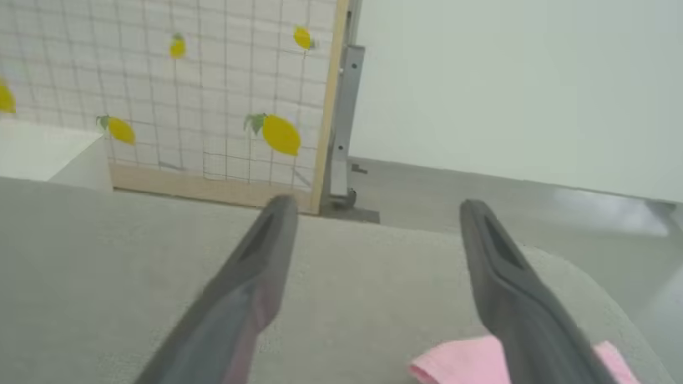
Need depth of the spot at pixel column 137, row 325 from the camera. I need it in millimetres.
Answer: Approx. 276 millimetres
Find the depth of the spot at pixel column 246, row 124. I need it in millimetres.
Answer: Approx. 851 millimetres
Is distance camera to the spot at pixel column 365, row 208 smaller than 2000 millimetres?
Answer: Yes
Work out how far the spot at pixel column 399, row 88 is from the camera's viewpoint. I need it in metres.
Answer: Approx. 0.953 metres
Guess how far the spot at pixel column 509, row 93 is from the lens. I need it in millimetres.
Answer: Approx. 943 millimetres
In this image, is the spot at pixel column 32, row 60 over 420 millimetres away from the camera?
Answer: Yes
